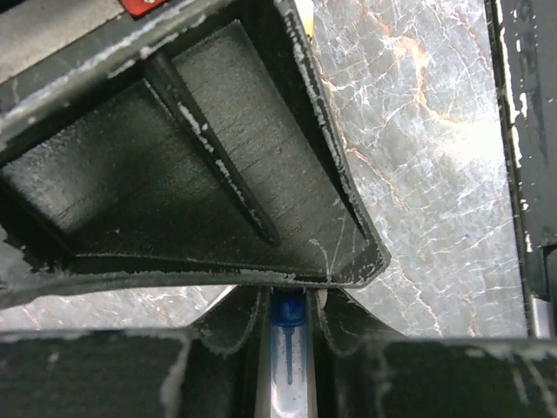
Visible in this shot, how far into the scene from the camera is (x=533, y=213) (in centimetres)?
27.1

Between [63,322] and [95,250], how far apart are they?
18.75 inches

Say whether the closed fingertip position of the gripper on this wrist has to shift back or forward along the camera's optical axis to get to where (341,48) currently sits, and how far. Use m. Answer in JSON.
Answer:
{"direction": "forward", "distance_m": 0.122}

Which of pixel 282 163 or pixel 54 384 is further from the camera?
pixel 282 163

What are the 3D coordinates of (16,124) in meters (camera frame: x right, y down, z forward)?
(-0.034, -0.011, 0.050)

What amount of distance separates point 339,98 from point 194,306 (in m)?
0.257

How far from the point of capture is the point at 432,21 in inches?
9.80

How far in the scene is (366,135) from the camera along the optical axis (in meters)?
0.288

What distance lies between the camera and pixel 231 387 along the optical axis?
4.1 cm

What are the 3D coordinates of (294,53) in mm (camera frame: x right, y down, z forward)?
(3, -27, 65)

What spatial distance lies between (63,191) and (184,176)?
0.069 ft

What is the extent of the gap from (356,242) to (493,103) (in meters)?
0.220

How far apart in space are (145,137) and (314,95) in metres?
0.032

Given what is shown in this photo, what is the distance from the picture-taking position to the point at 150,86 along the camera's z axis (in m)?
0.066

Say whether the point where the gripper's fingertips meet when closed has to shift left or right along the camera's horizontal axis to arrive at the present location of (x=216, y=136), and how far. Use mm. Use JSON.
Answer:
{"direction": "left", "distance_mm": 17}

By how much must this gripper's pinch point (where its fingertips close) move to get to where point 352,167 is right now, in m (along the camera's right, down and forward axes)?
(0.054, -0.052, 0.151)

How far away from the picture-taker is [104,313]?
443 millimetres

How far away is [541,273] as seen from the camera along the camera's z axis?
0.284 metres

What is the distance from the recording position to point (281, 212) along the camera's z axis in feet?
0.286

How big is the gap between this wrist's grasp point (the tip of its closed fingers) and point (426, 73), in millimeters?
189

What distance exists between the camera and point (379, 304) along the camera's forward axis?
1.102 feet

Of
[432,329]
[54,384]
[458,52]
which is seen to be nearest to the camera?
[54,384]

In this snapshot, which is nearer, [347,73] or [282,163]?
[282,163]

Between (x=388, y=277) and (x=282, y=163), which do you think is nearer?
(x=282, y=163)

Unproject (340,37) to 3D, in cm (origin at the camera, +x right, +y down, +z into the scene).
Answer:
(4.5, -12.3, 26.9)

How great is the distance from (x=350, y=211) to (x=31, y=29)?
0.072m

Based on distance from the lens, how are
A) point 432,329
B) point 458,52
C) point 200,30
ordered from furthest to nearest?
1. point 432,329
2. point 458,52
3. point 200,30
